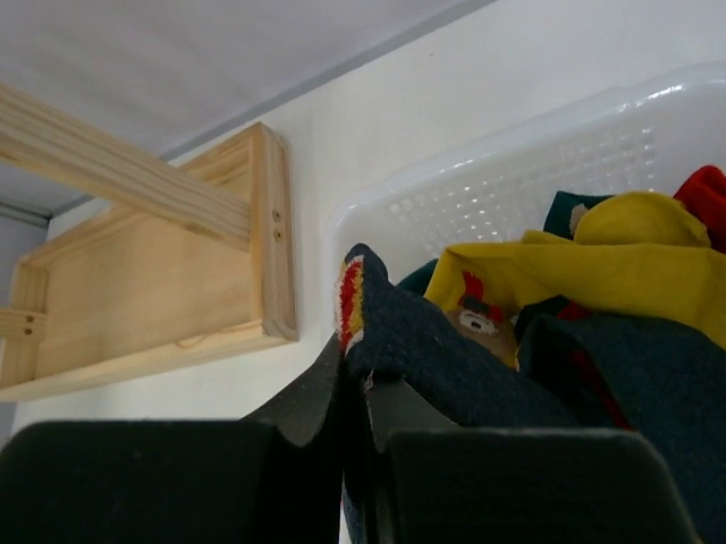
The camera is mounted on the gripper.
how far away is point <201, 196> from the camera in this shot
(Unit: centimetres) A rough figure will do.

~41 centimeters

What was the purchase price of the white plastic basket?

It cannot be determined from the photo.

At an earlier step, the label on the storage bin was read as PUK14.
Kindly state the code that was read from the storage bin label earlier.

PUK14

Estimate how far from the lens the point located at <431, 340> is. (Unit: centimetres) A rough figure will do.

~13 centimeters

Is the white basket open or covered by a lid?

The white basket is open at the top.

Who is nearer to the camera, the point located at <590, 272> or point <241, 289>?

the point located at <590, 272>

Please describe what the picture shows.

A dark gripper holds a piece of dark fabric over a white plastic basket containing yellow, red and dark cloth items, with a light wooden frame standing to the left on a white surface.

